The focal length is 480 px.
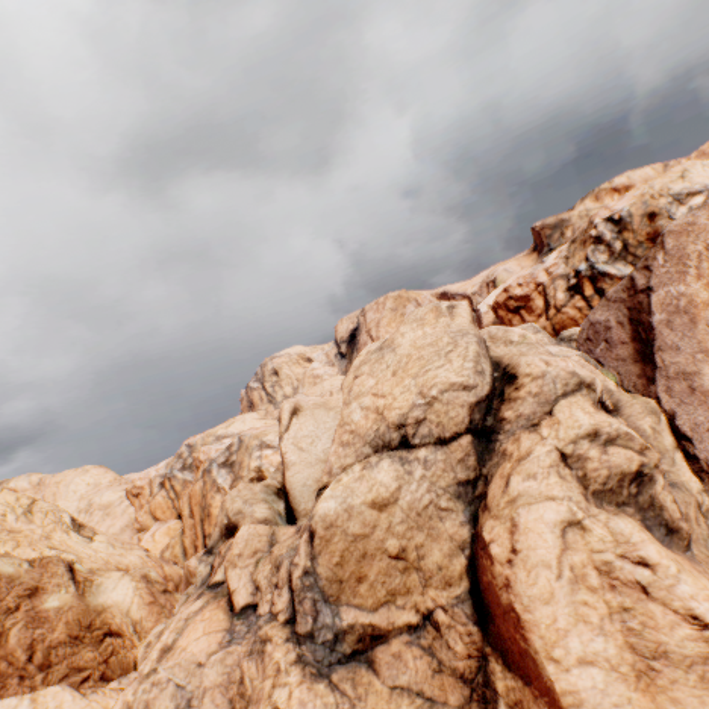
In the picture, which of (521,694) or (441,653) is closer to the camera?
(521,694)

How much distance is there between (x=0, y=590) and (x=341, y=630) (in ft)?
102

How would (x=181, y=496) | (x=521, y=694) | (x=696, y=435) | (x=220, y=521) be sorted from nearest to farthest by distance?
(x=521, y=694)
(x=696, y=435)
(x=220, y=521)
(x=181, y=496)

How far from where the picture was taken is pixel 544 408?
5384 mm

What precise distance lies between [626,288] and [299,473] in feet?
21.2

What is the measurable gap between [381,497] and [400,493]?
10.2 inches

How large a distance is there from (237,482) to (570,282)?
45266mm

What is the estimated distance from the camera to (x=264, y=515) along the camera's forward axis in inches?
407

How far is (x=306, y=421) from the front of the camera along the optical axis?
32.3 ft

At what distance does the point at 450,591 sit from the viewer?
5.46 m

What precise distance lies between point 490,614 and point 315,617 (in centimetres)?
231

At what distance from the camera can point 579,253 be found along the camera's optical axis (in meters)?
58.5

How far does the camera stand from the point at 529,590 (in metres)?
4.25

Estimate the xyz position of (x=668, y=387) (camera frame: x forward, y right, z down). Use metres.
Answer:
(6.34, 4.39, 0.47)

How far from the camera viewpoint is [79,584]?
103 ft

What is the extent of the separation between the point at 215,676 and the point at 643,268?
8520 millimetres

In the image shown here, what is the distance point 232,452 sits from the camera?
57.1 metres

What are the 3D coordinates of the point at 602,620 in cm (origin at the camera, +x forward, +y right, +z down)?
(387, 217, 234)

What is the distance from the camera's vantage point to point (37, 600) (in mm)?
28998

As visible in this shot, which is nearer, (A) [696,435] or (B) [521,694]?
(B) [521,694]

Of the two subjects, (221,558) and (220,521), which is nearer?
(221,558)

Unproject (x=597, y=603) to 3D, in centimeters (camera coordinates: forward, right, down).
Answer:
(395, 216, 223)

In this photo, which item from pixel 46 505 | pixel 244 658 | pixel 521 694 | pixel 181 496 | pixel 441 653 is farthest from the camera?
pixel 181 496
